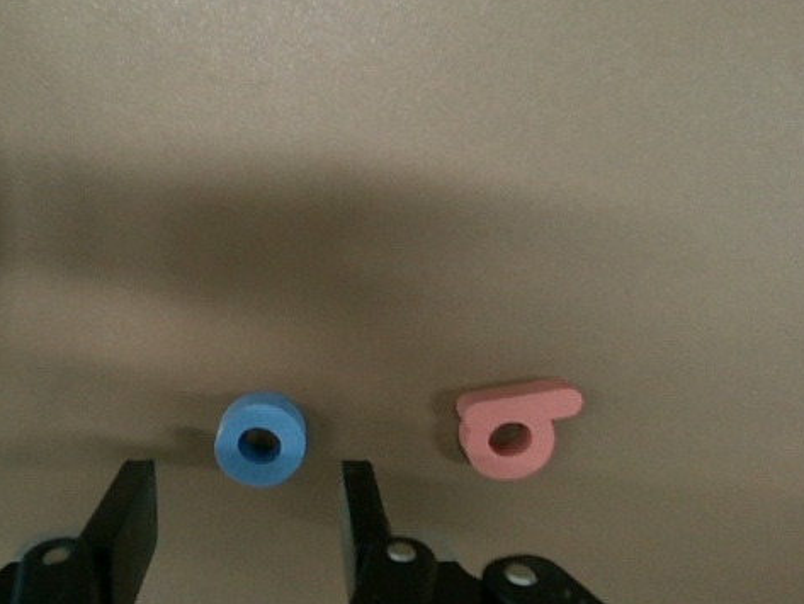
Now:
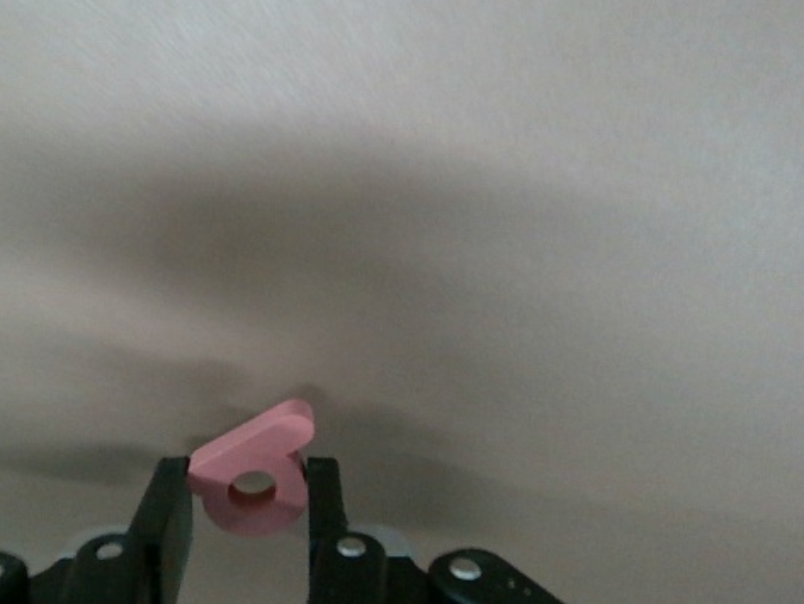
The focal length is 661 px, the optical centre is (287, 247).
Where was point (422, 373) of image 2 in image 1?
[637, 278]
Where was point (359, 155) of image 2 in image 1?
[576, 69]
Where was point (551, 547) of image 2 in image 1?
[763, 444]
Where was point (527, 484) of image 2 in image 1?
[739, 382]
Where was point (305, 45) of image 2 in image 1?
out of view
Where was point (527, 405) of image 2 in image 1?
[738, 303]
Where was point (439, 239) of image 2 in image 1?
[652, 145]
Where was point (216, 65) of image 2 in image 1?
out of view
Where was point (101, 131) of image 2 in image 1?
[335, 64]
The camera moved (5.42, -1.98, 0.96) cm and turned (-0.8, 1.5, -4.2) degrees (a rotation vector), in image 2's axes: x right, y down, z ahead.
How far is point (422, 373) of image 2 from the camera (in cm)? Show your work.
In image 1: (637, 278)
Lens distortion: small
With the camera's turn undone = (637, 278) rotated by (0.8, -1.5, 4.2) degrees = (612, 293)
Shift in x = 612 − 422 = 190 px
Pixels from centre = 612 − 287 = 325 px
Depth = (focal length × move right − pixels from centre × move ahead) / shift = (661 × 5.42 − 325 × 0.96) / 190 = (3582.62 − 312) / 190 = 3270.62 / 190 = 17.2 cm
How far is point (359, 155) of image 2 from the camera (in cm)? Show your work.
In image 1: (576, 69)
Lens distortion: small
With the camera's turn undone = (576, 69) rotated by (0.8, -1.5, 4.2) degrees = (569, 82)
Shift in x = 569 − 359 = 210 px
Pixels from centre = 569 − 287 = 282 px
Depth = (focal length × move right − pixels from centre × move ahead) / shift = (661 × 5.42 − 282 × 0.96) / 210 = (3582.62 − 270.72) / 210 = 3311.9 / 210 = 15.8 cm
